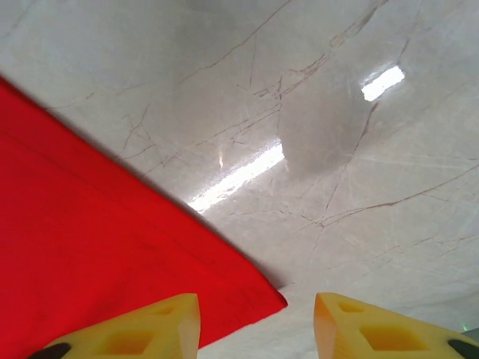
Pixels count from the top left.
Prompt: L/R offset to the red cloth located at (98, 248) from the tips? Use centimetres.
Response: Left 6.7 cm.

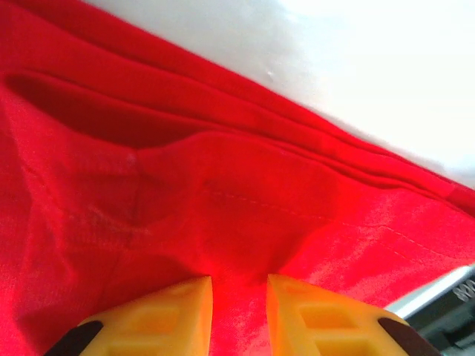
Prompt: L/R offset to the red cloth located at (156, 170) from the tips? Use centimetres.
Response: Left 1.8 cm.

